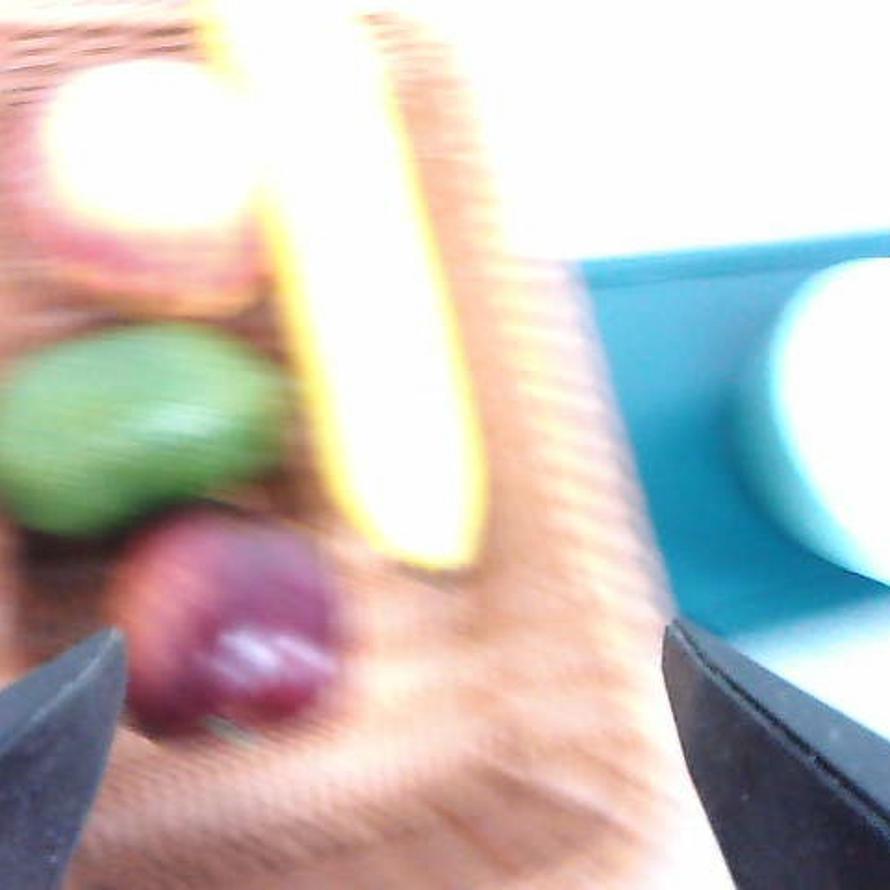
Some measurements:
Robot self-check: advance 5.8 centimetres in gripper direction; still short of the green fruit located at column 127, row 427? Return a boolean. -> true
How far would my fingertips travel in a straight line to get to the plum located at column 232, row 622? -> The gap is 0.091 metres.
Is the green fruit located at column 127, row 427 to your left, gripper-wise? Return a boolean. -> true
